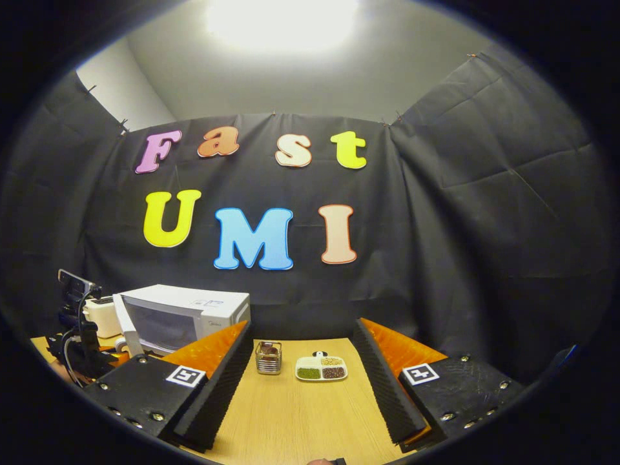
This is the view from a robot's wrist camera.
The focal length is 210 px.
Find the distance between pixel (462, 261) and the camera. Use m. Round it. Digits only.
0.61

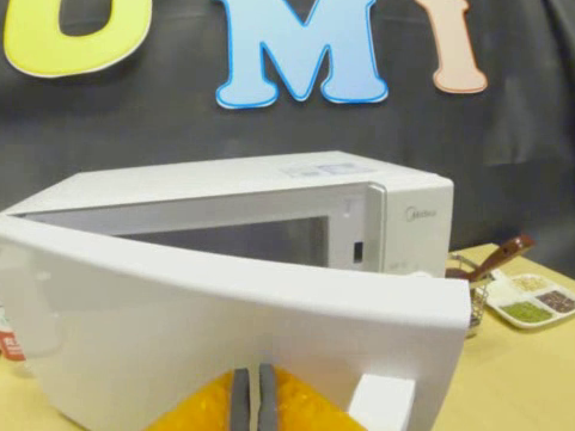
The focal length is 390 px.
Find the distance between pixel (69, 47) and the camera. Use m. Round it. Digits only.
0.56

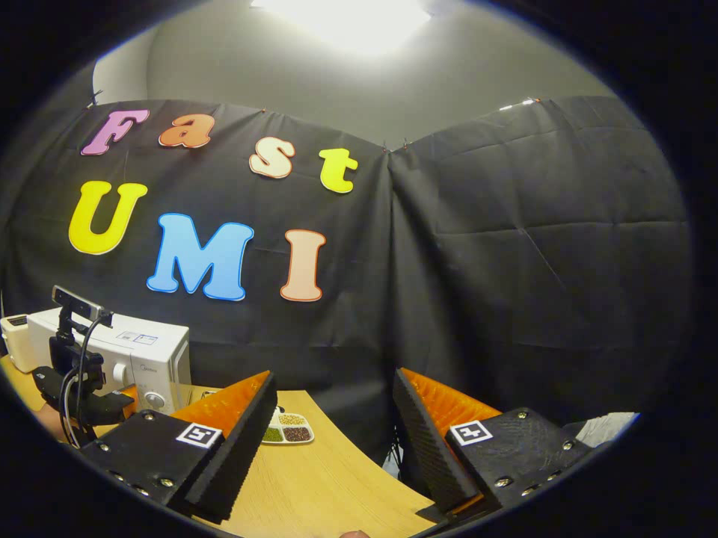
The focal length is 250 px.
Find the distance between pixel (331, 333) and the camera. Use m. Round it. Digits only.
0.91

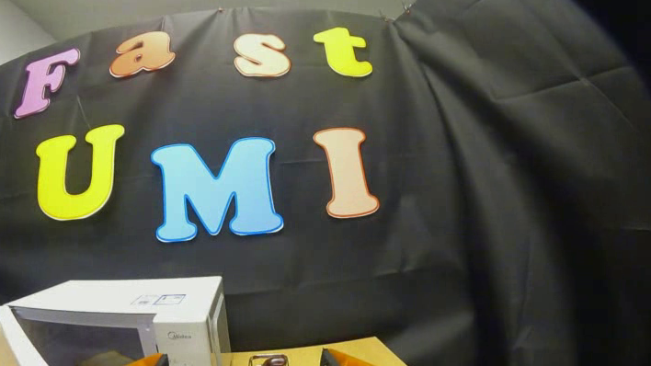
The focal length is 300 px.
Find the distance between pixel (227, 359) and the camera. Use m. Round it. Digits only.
0.47

